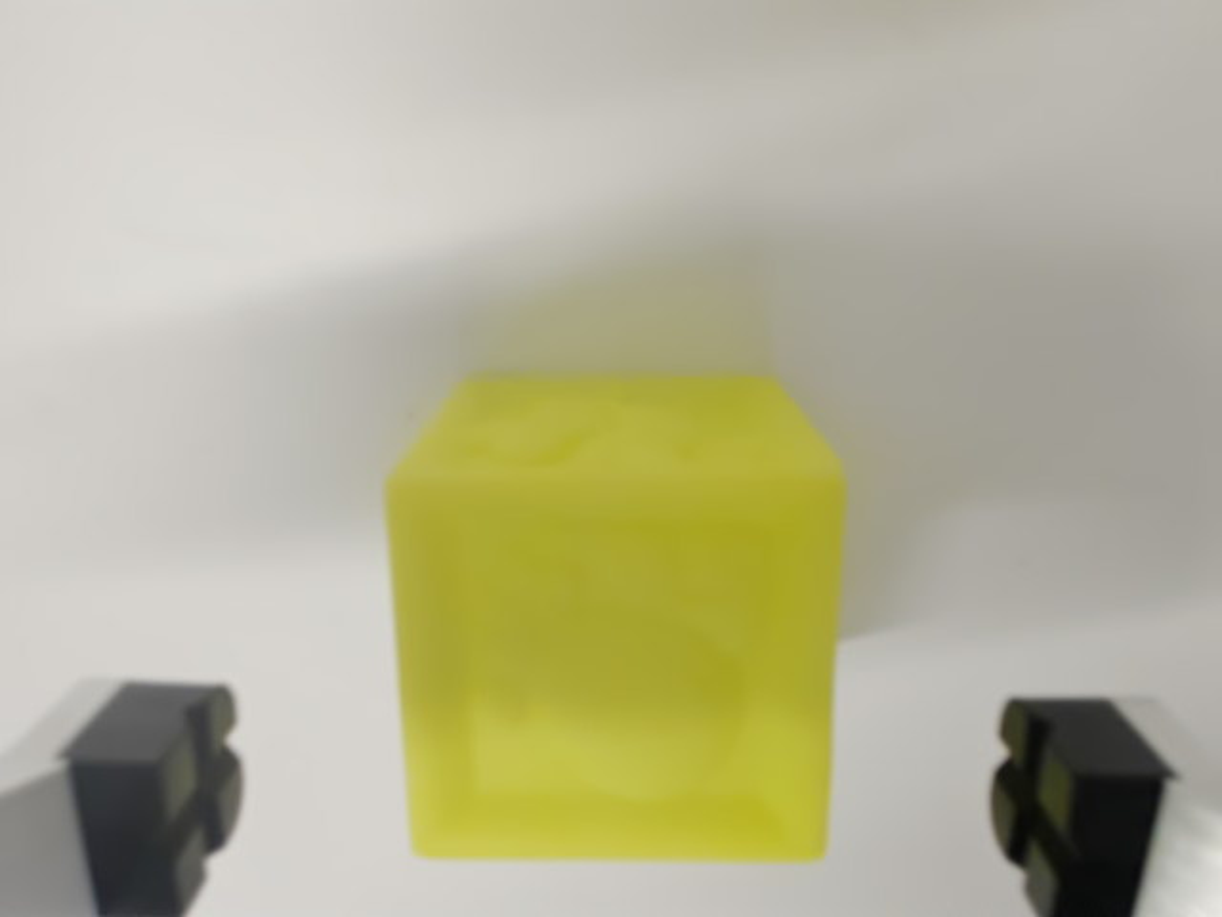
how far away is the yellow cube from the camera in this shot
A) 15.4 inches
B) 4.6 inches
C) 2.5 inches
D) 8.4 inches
B)
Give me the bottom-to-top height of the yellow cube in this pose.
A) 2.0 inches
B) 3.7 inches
A)
